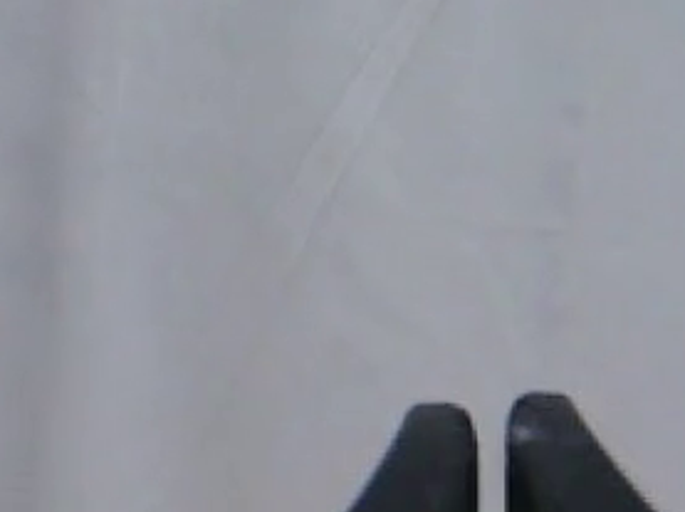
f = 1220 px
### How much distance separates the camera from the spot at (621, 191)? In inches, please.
around 27.6 in

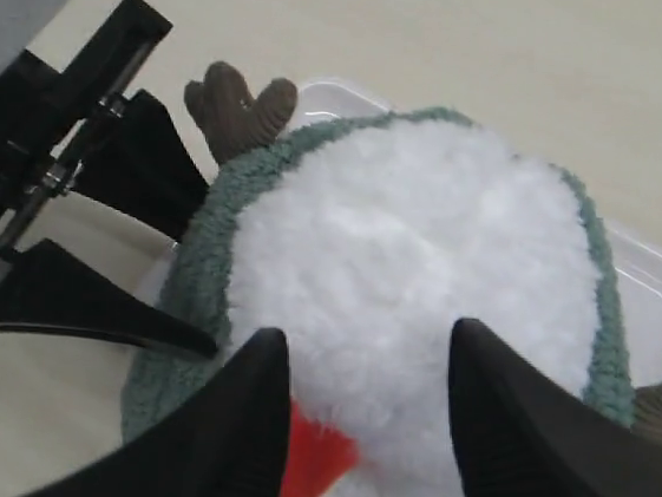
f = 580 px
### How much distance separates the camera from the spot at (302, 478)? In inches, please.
around 5.7 in

